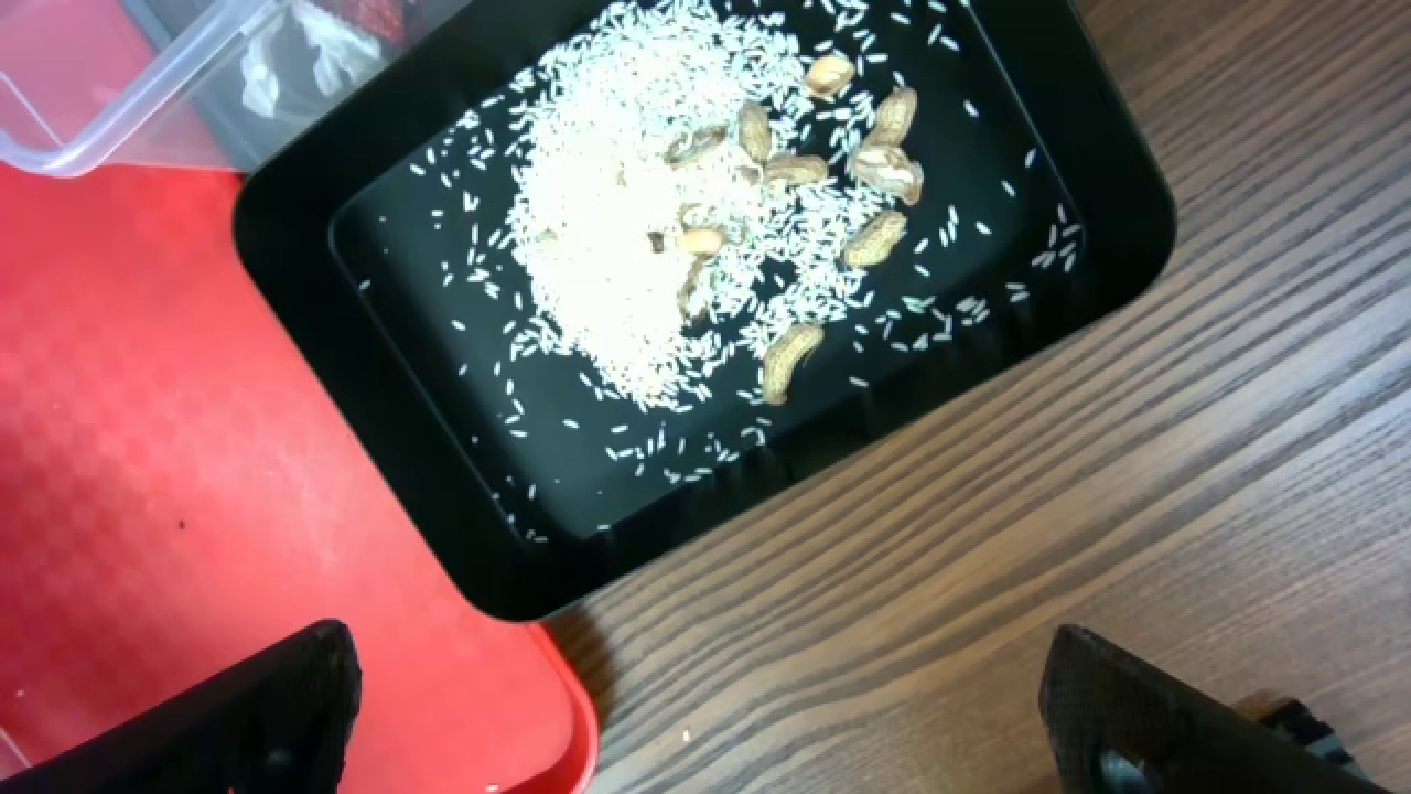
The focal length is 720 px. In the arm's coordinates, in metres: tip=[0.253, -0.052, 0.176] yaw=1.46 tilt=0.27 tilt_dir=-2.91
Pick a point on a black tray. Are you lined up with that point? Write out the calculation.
Black tray: pixel (345, 243)
Where the gripper would land: (745, 406)
Gap right in the image ≈ -0.160 m
Gap up in the image ≈ 0.062 m
Image right, in the arm's axes = (cos(yaw), sin(yaw)) = (cos(1.46), sin(1.46)) = (0.111, 0.994)
Image up, in the arm's axes = (-sin(yaw), cos(yaw)) = (-0.994, 0.111)
Move = gap right * image right + gap up * image up = -0.160 * (0.111, 0.994) + 0.062 * (-0.994, 0.111) = (-0.079, -0.152) m
New position = tip + move = (0.253, -0.052) + (-0.079, -0.152) = (0.174, -0.204) m
Length of the move = sqrt((-0.079)^2 + (-0.152)^2) = 0.171 m
Lined up (within 0.02 m)? 0.171 >= 0.02, so no
